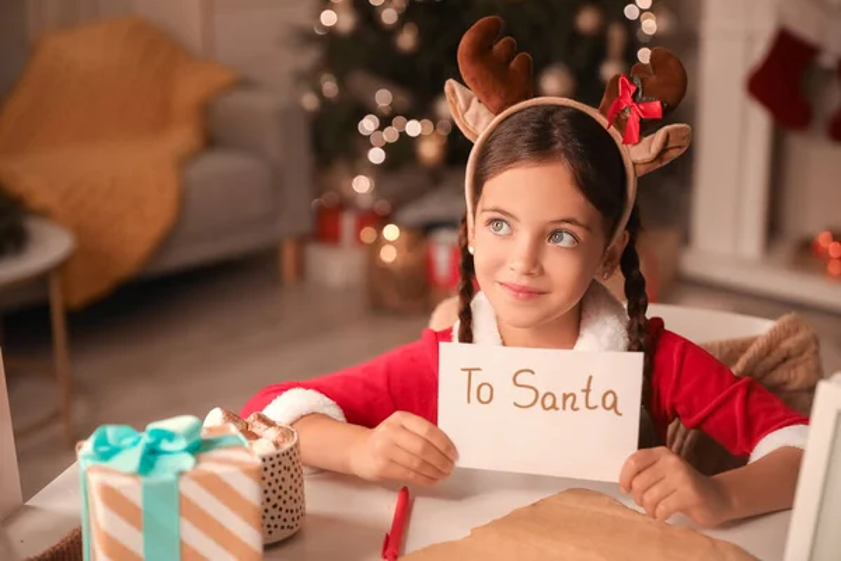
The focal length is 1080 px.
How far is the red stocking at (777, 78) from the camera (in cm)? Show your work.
Edge pixels: (781, 27), (781, 126)
Actual size ≈ 30.1 cm
Size in pixels = 126 − 27 = 99 px
Distance from the camera = focal length × actual size ÷ size in pixels = 1080 × 30.1 ÷ 99 = 328.4 cm
